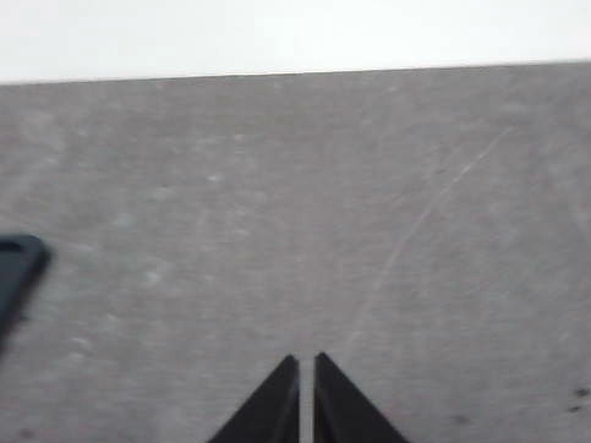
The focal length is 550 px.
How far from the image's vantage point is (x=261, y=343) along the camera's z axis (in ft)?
0.98

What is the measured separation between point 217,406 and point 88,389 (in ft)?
0.22

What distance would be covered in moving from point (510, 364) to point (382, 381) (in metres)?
0.07

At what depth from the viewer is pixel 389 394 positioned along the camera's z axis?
0.27 meters

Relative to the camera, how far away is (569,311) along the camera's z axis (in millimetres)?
312

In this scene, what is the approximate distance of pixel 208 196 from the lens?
1.450 feet

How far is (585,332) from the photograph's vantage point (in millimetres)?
298

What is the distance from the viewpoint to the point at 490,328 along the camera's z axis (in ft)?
0.99

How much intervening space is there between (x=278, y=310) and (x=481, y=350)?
114mm

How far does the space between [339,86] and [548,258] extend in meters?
0.38

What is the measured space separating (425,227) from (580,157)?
18.9cm

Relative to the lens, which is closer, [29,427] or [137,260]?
[29,427]

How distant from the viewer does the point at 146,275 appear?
13.92 inches

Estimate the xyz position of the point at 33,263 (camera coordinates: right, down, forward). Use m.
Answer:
(-0.167, 0.027, 0.355)

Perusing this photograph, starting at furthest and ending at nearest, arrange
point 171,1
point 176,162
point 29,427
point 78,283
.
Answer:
point 171,1, point 176,162, point 78,283, point 29,427

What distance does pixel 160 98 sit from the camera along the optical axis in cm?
64.2

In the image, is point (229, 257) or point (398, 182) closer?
point (229, 257)

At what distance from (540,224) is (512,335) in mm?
125

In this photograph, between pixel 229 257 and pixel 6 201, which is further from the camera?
pixel 6 201

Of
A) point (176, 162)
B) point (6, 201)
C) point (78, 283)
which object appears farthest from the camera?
point (176, 162)

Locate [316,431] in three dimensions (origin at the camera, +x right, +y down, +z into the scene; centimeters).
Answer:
(0.4, 4.2, 10.8)

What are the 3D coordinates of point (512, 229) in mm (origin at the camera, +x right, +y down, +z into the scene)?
(152, 6, 386)

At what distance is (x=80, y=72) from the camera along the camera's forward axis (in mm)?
705
